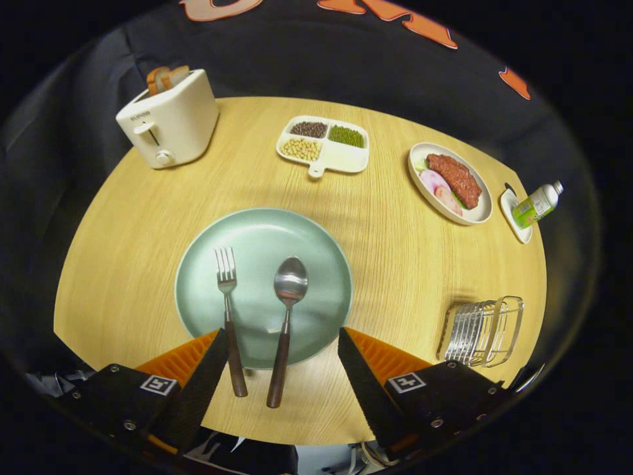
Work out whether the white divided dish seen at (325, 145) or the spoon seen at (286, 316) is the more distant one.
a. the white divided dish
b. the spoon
a
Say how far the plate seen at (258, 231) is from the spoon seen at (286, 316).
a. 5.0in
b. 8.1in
a
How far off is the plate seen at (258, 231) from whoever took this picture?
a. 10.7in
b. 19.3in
a
